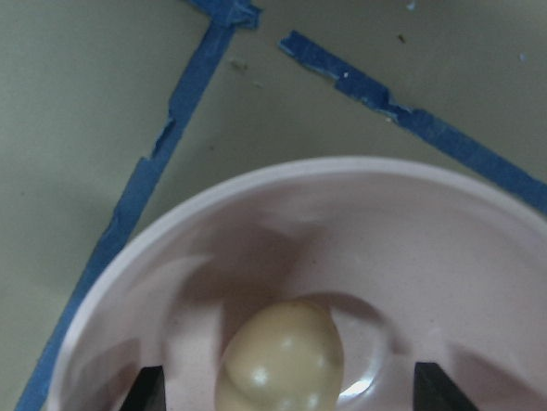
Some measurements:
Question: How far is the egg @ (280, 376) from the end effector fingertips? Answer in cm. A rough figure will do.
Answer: 2 cm.

